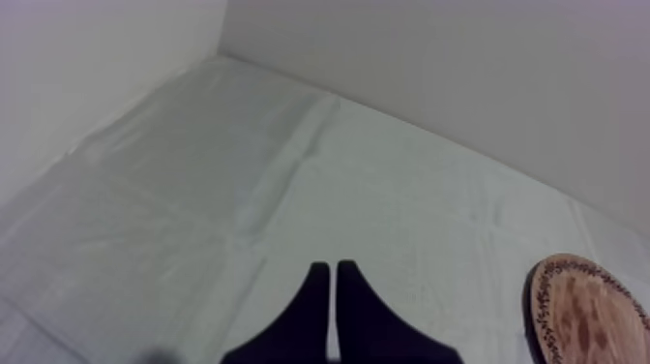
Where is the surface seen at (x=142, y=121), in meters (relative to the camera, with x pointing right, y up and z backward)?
(-0.247, 0.086, -0.460)

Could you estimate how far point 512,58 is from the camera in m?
0.569

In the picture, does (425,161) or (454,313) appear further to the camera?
(425,161)

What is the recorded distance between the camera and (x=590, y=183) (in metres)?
0.632

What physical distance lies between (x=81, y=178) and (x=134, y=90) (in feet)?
0.604

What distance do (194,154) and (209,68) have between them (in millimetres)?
255

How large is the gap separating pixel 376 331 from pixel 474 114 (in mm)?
637

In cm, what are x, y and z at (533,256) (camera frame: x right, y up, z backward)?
(29.9, -10.2, -46.9)

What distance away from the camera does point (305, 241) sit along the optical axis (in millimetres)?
381

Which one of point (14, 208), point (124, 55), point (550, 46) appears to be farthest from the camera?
point (550, 46)

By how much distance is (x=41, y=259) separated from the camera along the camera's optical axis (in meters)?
0.264

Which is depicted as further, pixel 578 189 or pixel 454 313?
pixel 578 189

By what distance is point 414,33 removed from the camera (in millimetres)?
587

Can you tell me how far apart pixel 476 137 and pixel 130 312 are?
61.7 cm

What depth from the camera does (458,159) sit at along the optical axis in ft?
2.018

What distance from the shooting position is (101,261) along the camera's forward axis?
28.9 cm

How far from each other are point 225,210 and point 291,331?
326mm

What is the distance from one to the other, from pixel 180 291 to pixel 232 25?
53.0 centimetres

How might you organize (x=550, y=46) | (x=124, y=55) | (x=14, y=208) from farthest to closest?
(x=550, y=46) → (x=124, y=55) → (x=14, y=208)

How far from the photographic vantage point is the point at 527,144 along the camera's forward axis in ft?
2.075

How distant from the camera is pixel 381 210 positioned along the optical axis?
0.453 metres

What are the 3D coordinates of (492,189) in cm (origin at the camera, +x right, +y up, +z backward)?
(27.8, -0.7, -57.7)

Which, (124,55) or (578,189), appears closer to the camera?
(124,55)
